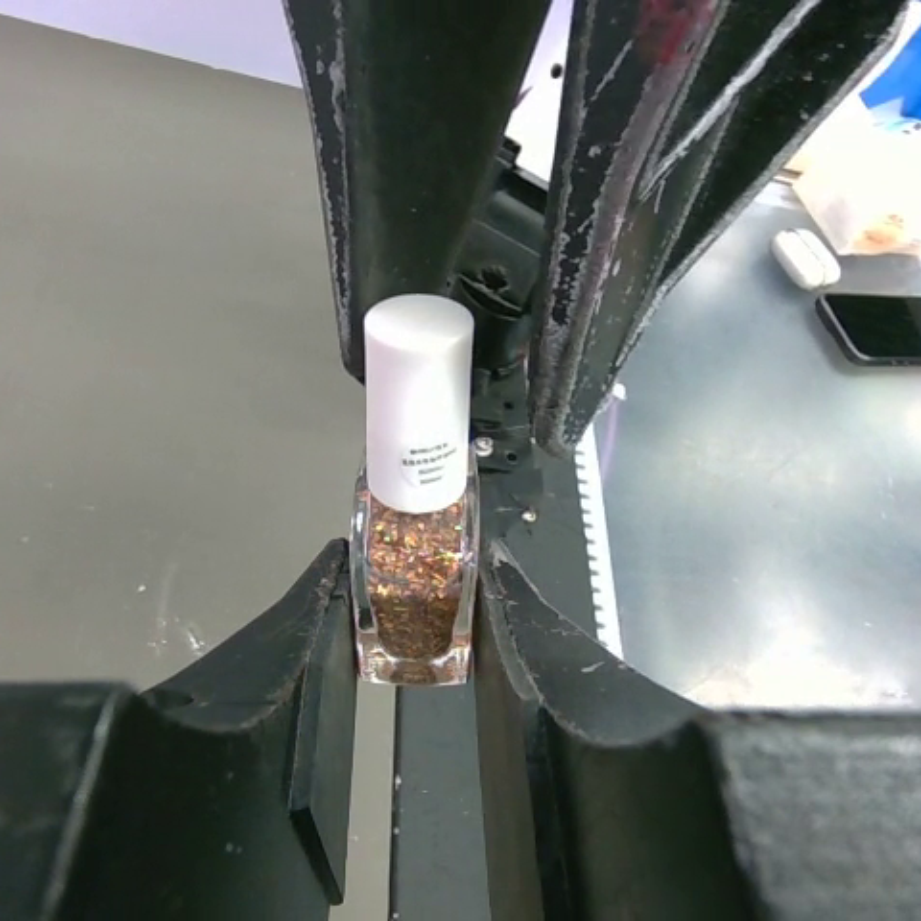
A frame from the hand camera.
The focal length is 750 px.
In real life, the one that is shorter in length out of the bottle @ column 415, row 497 and the white cap @ column 415, row 334 is the white cap.
Along the image's vertical axis, the bottle @ column 415, row 497 is displaced from the white cap @ column 415, row 334 in this direction: down.
